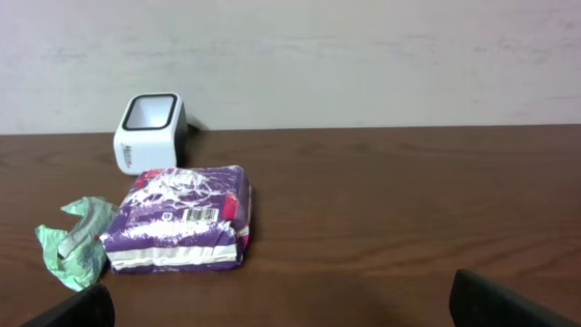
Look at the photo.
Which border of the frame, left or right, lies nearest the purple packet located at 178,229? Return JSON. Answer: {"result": "left"}
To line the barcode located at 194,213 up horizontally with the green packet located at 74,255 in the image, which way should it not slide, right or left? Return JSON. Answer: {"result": "right"}
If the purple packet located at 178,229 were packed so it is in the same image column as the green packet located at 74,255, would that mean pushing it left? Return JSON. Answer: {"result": "yes"}
